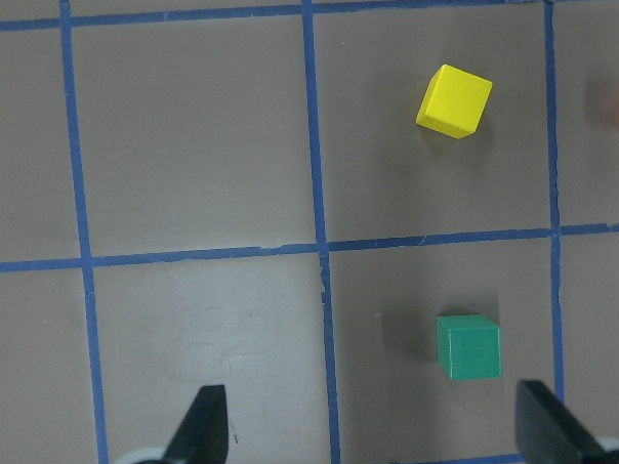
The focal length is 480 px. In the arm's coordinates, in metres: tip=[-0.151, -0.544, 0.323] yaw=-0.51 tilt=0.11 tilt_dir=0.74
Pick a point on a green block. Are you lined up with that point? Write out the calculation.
Green block: at (467, 338)
Spot straight below the gripper: (334, 277)
Error right in the picture ≈ 0.123 m
Error up in the picture ≈ -0.054 m
Picture right, in the arm's axes = (cos(yaw), sin(yaw)) = (cos(-0.51), sin(-0.51)) = (0.873, -0.488)
Picture up, in the arm's axes = (-sin(yaw), cos(yaw)) = (0.488, 0.873)
Move = error right × picture right + error up × picture up = 0.123 × (0.873, -0.488) + (-0.054) × (0.488, 0.873) = (0.081, -0.107) m
Goal = tip + move = (-0.151, -0.544) + (0.081, -0.107) = (-0.070, -0.651) m
Distance to move = √(0.081² + (-0.107)²) = 0.134 m
Lined up (within 0.02 m)? 0.134 ≥ 0.02, so no
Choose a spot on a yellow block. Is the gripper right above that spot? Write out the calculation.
Yellow block: at (454, 102)
Spot straight below the gripper: (334, 277)
Error right in the picture ≈ 0.112 m
Error up in the picture ≈ 0.165 m
Picture right, in the arm's axes = (cos(yaw), sin(yaw)) = (cos(-0.51), sin(-0.51)) = (0.873, -0.488)
Picture up, in the arm's axes = (-sin(yaw), cos(yaw)) = (0.488, 0.873)
Move = error right × picture right + error up × picture up = 0.112 × (0.873, -0.488) + 0.165 × (0.488, 0.873) = (0.178, 0.089) m
Goal = tip + move = (-0.151, -0.544) + (0.178, 0.089) = (0.027, -0.455) m
Distance to move = √(0.178² + 0.089²) = 0.199 m
Lined up (within 0.02 m)? 0.199 ≥ 0.02, so no
